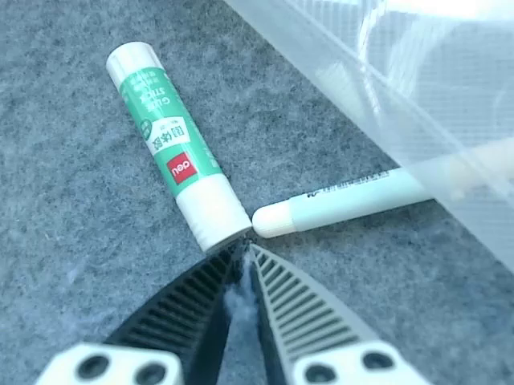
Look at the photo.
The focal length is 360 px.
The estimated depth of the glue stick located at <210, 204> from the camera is 0.122 m.
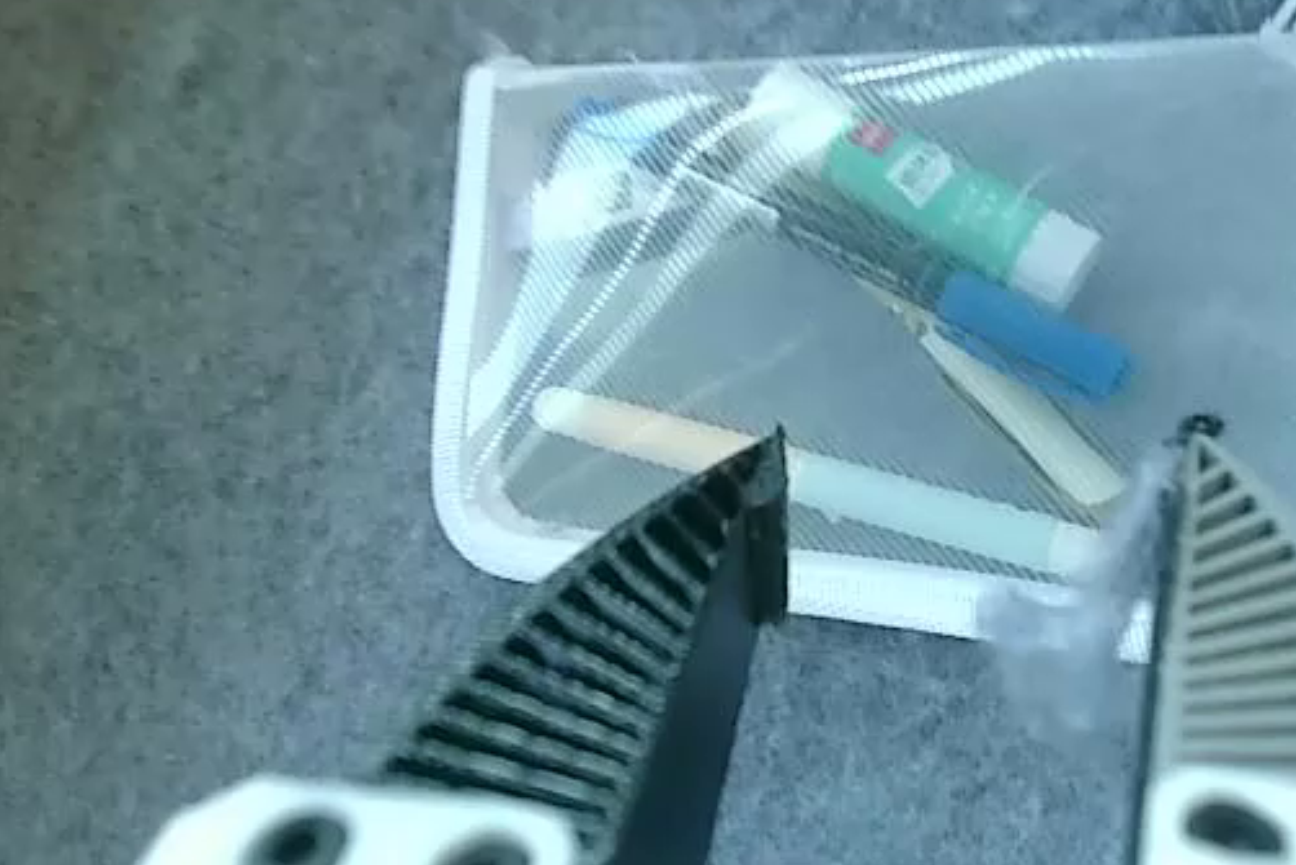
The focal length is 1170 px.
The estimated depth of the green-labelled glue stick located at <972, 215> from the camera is 0.265 m.
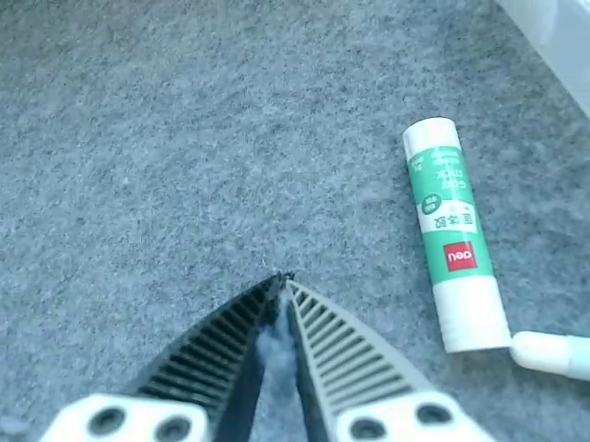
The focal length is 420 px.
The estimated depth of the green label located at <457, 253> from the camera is 0.133 m.
